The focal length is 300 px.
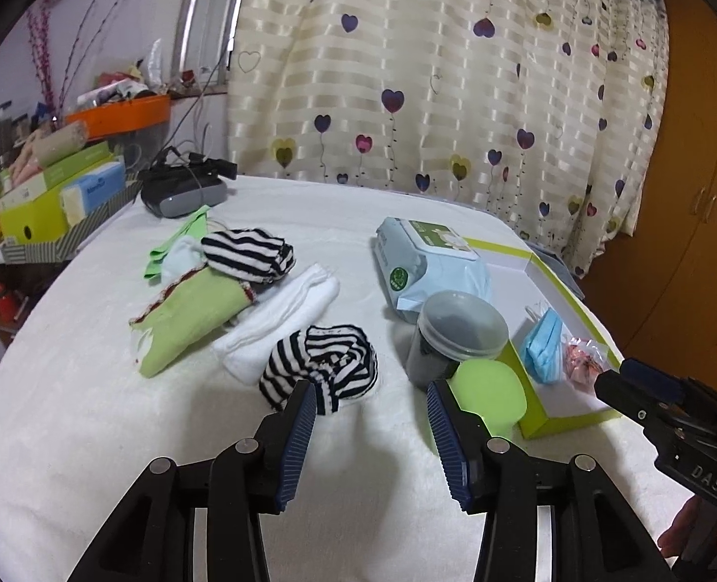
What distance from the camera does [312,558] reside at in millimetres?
115

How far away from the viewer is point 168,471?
0.195ft

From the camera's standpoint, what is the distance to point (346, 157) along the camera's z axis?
706 mm

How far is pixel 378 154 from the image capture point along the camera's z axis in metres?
0.738

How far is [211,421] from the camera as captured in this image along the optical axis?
17.4 cm

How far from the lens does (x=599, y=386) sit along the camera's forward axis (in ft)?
0.418

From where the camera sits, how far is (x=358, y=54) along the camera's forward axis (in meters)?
0.558

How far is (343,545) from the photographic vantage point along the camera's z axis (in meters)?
0.124

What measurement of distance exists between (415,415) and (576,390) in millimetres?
182

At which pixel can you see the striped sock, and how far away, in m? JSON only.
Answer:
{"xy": [323, 363], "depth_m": 0.194}

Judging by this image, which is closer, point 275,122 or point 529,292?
point 529,292

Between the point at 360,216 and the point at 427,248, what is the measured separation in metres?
0.230

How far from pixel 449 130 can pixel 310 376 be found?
748 millimetres

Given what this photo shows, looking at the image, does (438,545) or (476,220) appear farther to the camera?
(476,220)

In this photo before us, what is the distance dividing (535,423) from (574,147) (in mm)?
945

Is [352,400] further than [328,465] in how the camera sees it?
Yes

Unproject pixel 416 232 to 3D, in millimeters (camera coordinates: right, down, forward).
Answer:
(58, -60, 302)

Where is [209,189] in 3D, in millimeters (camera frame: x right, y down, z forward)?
(-235, -163, 419)
